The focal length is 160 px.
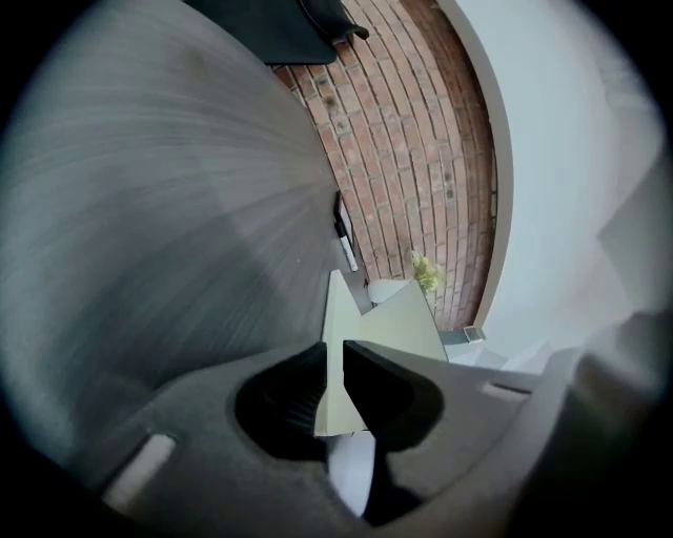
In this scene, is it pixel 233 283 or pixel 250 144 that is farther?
pixel 250 144

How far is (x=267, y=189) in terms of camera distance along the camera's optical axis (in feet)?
0.43

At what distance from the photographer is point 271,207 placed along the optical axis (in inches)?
5.22

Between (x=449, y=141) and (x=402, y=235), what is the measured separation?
0.43 meters

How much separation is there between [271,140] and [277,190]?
0.08m

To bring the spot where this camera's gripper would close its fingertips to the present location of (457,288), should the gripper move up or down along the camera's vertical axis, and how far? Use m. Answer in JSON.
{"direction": "down", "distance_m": 0.076}

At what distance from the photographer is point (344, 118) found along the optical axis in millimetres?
436

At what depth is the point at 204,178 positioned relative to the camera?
2.73 inches

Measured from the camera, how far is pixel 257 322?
8.7cm

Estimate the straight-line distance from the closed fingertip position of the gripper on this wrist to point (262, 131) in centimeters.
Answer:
22.4

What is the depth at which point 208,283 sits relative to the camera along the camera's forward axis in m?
0.06

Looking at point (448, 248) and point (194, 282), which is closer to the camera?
point (194, 282)

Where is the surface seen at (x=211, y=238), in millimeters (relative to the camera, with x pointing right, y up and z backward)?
(-65, 15, -71)

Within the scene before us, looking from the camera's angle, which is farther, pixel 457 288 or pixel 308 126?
pixel 457 288

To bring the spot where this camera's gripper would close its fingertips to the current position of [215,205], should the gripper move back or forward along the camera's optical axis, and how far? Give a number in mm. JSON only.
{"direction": "back", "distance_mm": 34}

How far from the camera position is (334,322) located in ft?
0.60

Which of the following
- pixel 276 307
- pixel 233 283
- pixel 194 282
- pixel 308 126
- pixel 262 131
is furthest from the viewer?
pixel 308 126

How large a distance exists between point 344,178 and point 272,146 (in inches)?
18.01

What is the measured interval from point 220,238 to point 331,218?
11.83 inches

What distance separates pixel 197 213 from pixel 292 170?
171 mm

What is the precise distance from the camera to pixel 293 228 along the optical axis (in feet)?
0.54

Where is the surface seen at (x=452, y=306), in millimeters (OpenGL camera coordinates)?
(757, -257, -873)

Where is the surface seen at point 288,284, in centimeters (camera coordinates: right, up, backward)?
(-3.9, -1.5, -13.1)

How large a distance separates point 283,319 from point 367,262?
67.0cm

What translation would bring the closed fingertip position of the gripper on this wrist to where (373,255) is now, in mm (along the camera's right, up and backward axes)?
(173, 103, -617)

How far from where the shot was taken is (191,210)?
61 mm

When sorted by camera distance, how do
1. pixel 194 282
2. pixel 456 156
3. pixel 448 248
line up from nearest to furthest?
pixel 194 282
pixel 456 156
pixel 448 248
